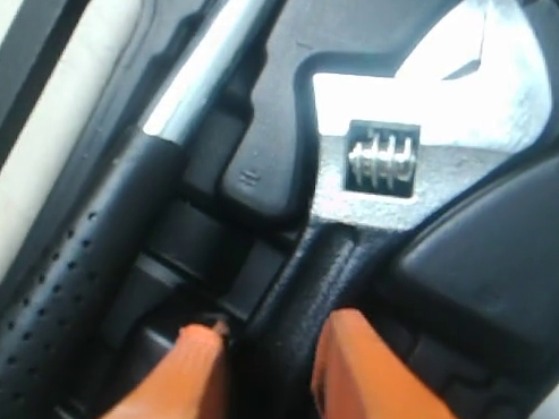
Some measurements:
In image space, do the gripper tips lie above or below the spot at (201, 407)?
Above.

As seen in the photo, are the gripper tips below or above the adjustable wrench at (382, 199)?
Below.

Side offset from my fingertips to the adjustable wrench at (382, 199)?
Right: 23 mm.

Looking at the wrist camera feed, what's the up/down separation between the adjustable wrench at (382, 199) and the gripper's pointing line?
Up: 30 mm.

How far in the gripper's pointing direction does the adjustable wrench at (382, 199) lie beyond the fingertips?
14 mm.

